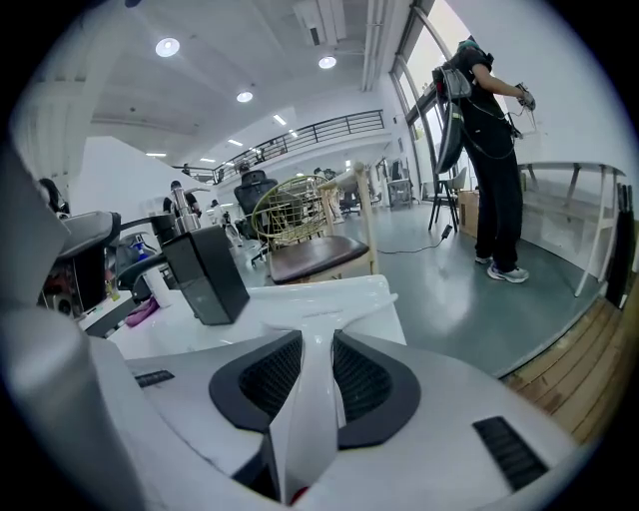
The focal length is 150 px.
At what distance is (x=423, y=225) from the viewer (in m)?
2.041

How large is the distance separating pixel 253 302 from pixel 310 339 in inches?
4.75

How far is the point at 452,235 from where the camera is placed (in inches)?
56.48

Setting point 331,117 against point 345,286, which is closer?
point 345,286

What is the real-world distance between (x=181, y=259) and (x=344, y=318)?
210 millimetres

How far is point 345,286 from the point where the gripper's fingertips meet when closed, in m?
0.118

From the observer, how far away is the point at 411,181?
389.3cm

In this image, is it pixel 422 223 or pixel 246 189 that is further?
pixel 422 223

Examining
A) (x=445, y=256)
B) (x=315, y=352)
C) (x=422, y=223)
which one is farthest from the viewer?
(x=422, y=223)

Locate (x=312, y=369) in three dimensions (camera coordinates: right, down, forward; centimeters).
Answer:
(-0.7, 10.5, 11.6)

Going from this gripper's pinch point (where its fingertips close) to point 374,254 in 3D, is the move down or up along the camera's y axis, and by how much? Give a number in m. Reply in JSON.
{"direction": "up", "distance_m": 0.053}

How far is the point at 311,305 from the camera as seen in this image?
195mm

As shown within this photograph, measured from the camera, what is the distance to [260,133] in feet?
16.299

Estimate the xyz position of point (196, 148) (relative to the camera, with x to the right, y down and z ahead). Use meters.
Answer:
(-5.926, -5.064, 5.043)

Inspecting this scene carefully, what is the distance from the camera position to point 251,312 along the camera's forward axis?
20.1 cm

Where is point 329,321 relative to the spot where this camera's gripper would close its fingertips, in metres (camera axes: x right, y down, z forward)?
(0.018, 0.026, 0.058)

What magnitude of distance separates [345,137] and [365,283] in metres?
6.142

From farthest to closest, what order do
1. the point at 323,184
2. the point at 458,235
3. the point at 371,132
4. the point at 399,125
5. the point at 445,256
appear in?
the point at 371,132, the point at 399,125, the point at 458,235, the point at 445,256, the point at 323,184

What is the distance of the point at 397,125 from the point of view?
3.460 meters

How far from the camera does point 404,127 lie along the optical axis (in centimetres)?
335.6

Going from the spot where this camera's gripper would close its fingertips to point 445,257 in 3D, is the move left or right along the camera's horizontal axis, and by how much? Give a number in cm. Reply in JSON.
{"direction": "right", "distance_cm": 112.0}

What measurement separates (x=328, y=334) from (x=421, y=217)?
10.343ft

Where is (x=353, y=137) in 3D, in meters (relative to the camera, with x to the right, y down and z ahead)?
(1.214, -4.198, 4.526)

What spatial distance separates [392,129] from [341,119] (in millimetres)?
1884

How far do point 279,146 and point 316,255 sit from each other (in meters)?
6.500

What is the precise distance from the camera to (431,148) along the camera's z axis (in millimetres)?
2708

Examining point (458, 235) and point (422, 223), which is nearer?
point (458, 235)
